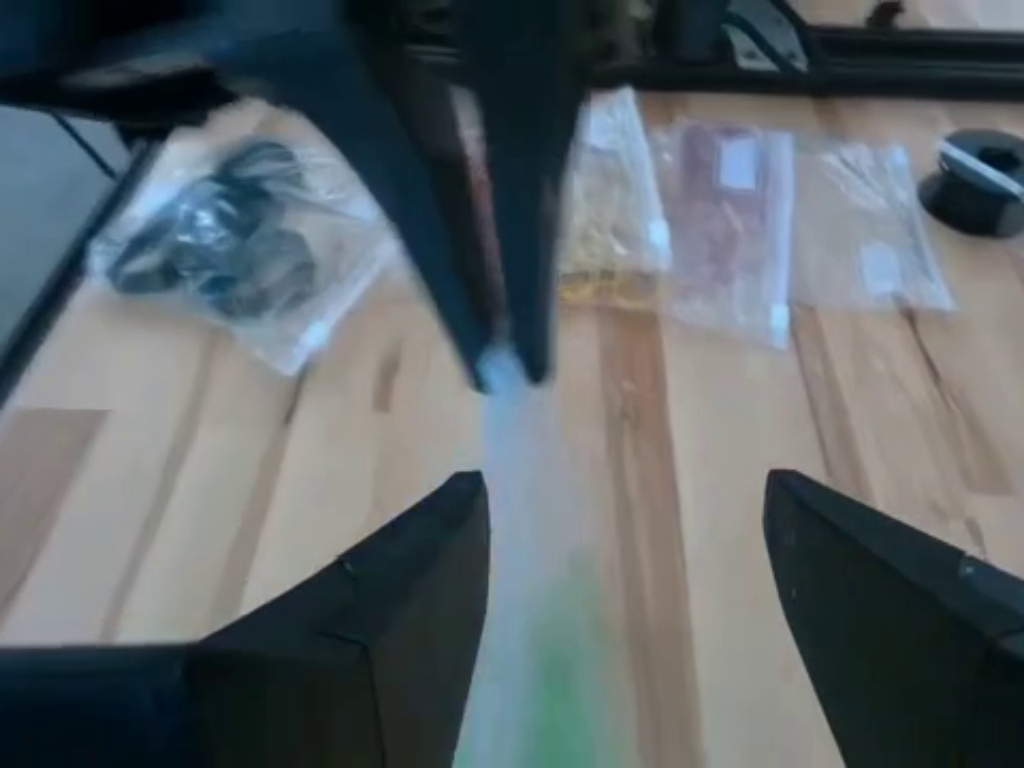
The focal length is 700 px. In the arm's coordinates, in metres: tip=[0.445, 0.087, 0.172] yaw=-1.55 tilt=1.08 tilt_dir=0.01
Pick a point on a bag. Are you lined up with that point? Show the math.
Bag: pixel (534, 557)
Going straight down, the gripper lands: below the picture
Gap right in the picture ≈ -0.021 m
Gap up in the picture ≈ 0.079 m
Picture right, in the arm's axes = (cos(yaw), sin(yaw)) = (cos(-1.55), sin(-1.55)) = (0.021, -1.000)
Picture up, in the arm's axes = (-sin(yaw), cos(yaw)) = (1.000, 0.021)
Move = gap right × picture right + gap up × picture up = -0.021 × (0.021, -1.000) + 0.079 × (1.000, 0.021) = (0.079, 0.023) m
Target = tip + move = (0.445, 0.087) + (0.079, 0.023) = (0.524, 0.110) m
Length of the move = √(0.079² + 0.023²) = 0.082 m
Lined up (within 0.02 m)? 0.082 ≥ 0.02, so no
